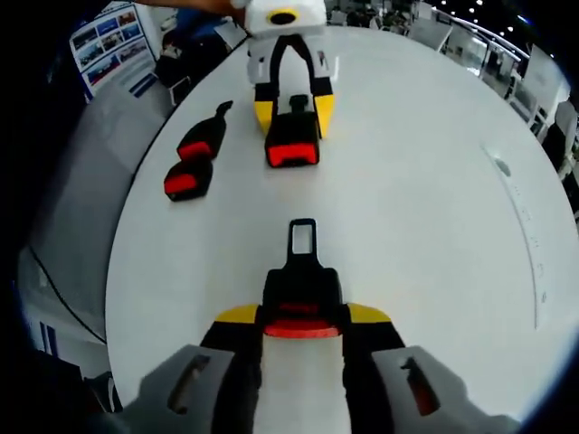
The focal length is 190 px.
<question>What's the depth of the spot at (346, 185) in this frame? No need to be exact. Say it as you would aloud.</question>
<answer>seven inches</answer>
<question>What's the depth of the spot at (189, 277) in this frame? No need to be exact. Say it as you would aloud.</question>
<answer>six inches</answer>
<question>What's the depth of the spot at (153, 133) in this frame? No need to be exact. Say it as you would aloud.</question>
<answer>eleven inches</answer>
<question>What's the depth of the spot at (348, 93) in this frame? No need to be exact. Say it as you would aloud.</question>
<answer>ten inches</answer>
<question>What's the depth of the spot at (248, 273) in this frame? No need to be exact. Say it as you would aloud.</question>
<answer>six inches</answer>
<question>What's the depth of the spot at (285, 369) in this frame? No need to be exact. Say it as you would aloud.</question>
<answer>four inches</answer>
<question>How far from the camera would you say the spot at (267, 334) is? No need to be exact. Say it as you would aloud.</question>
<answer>four inches</answer>
